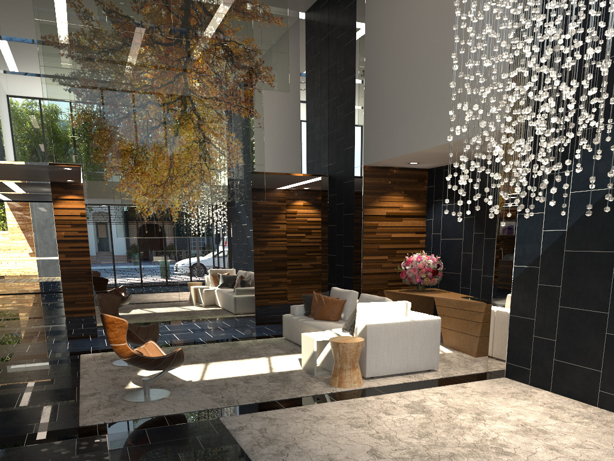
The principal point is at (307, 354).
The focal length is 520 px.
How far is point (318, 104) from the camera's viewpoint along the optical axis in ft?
31.2

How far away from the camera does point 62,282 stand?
11.1m

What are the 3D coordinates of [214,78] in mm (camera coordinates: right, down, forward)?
(-1401, -4204, 7869)

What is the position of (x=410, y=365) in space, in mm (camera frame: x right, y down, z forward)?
(1239, 125, 6192)

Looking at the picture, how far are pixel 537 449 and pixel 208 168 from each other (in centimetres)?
641

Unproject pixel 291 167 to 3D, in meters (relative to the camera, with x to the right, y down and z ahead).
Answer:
(-0.29, -3.45, 9.55)

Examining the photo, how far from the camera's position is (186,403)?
5.20 metres

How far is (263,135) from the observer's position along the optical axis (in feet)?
27.3

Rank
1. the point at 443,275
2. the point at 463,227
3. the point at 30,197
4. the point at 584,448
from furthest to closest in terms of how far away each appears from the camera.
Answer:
1. the point at 30,197
2. the point at 443,275
3. the point at 463,227
4. the point at 584,448

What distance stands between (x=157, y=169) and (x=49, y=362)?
10.7ft

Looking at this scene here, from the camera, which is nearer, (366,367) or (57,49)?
(366,367)

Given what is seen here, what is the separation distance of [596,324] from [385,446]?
2500mm

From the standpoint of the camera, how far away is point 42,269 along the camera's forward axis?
16356 millimetres

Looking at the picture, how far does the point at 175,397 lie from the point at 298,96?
6.54 m

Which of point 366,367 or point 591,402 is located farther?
point 366,367

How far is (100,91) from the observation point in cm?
731

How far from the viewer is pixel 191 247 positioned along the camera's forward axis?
913 centimetres

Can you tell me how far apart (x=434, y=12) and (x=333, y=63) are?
2966 millimetres

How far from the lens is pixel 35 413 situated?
16.3 ft

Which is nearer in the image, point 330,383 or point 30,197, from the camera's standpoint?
point 330,383

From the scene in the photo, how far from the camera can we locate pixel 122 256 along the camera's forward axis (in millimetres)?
8712

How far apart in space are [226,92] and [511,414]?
21.0 feet

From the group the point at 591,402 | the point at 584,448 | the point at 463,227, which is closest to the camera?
the point at 584,448
